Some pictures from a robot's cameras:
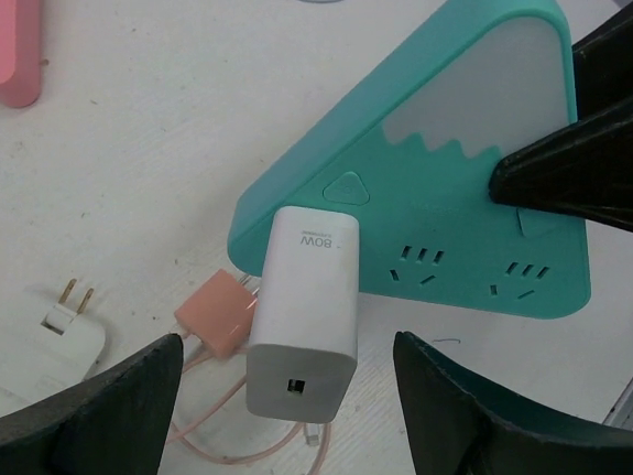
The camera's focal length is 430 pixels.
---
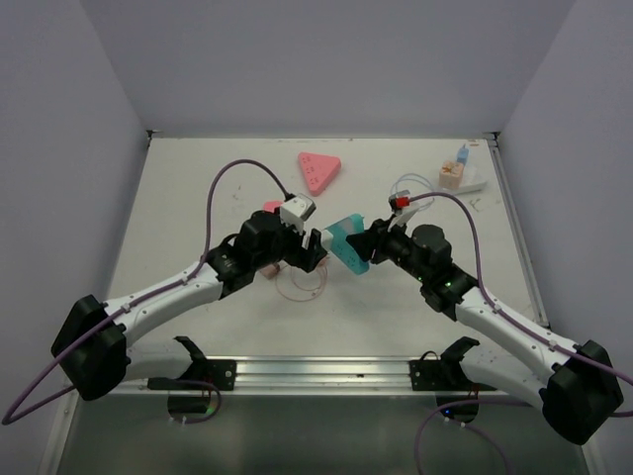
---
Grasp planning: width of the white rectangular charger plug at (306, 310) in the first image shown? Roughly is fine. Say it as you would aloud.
Thirty millimetres.
